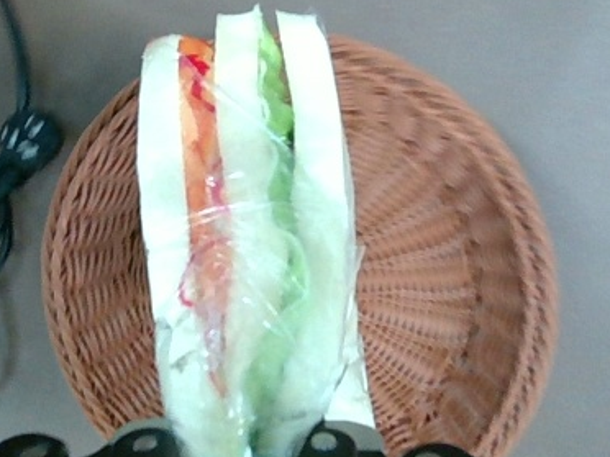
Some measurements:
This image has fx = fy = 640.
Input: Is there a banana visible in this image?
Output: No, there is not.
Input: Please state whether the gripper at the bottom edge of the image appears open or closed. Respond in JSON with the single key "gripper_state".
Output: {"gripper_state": "open"}
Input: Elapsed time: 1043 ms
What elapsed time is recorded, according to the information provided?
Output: 1043 ms
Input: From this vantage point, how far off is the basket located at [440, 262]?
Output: 14.7 inches
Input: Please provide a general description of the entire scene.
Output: A sandwich in clear wrapping, with white bread and layers of orange-red and green filling, rests on a round, reddish-brown wicker basket. The basket stands on a plain grey surface, and a black cable is visible at the left side. Dark parts of a gripper can be seen along the bottom edge of the image.
